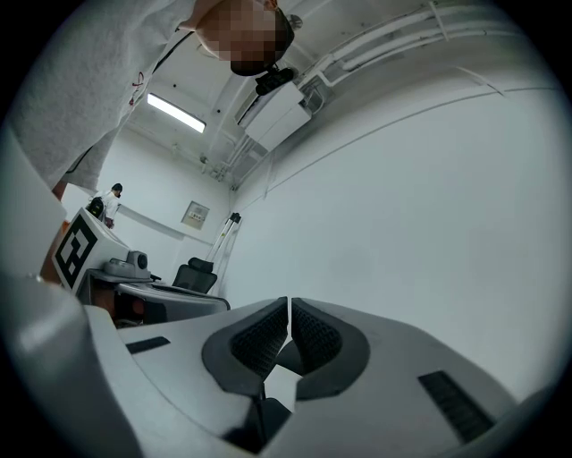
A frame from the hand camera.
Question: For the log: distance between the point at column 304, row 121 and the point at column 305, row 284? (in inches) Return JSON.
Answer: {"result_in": 71.3}

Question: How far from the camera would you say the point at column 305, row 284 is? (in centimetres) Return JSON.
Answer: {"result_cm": 76.1}

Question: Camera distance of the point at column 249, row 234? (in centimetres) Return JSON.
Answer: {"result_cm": 165.4}

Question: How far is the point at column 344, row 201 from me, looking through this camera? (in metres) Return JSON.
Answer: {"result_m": 0.797}

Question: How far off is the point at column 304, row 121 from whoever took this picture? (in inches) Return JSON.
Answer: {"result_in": 56.0}

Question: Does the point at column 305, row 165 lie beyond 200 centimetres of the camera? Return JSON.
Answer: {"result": false}

